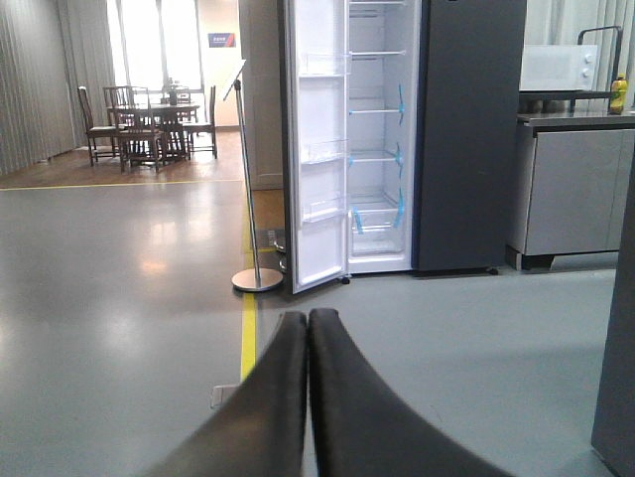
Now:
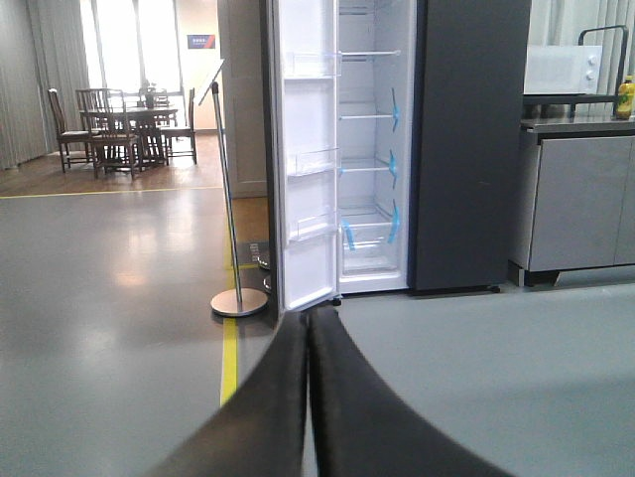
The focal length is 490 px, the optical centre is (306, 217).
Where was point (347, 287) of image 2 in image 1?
[356, 268]
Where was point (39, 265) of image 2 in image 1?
[75, 247]
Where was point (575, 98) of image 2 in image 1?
[572, 95]
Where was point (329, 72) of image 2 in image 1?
[340, 70]
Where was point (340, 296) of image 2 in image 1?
[349, 275]
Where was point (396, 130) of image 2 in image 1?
[402, 124]
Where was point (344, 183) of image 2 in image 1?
[355, 173]
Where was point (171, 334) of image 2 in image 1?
[196, 305]
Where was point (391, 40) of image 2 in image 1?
[398, 41]
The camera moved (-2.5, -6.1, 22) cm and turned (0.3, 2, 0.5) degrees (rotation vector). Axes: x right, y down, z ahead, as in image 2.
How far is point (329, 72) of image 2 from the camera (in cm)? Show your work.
Same point in image 1: (340, 70)
Lens distortion: small
Without the rotation = (340, 70) rotated by (-0.3, -2, -0.5) degrees = (322, 73)
Disparity in x = 322 - 329 = -7 px, too small to triangulate
Depth ~ 196.7 cm
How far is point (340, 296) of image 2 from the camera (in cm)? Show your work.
Same point in image 1: (349, 275)
Lens distortion: small
Without the rotation = (349, 275) rotated by (-0.3, -2, -0.5) degrees = (332, 277)
Disparity in y = 277 - 296 = -19 px
Pixels from centre = 277 - 217 = 60 px
Depth = (focal length * move down - pixels from centre * move ahead) / disparity = (490 * (-6.1) - 60 * 22) / (-19) = (-2989 - 1320) / (-19) = -4309 / (-19) = 226.8 cm
